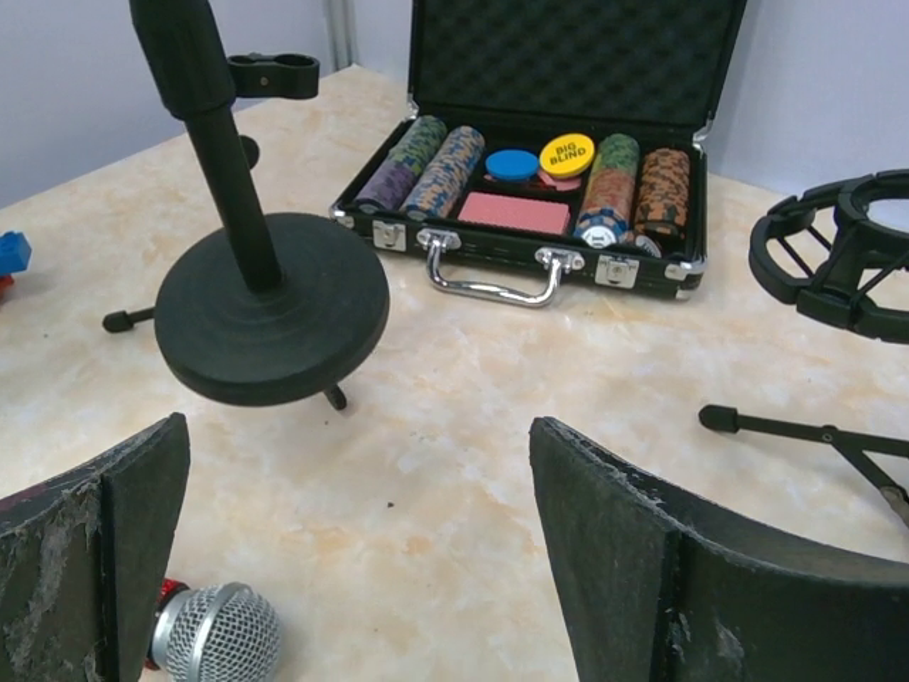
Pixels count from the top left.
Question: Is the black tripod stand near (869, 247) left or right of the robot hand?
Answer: Right!

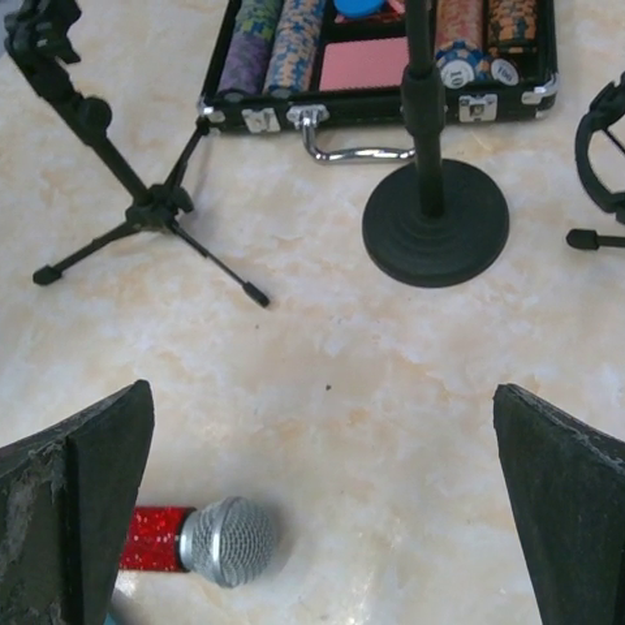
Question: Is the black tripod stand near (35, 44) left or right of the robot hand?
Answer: Left!

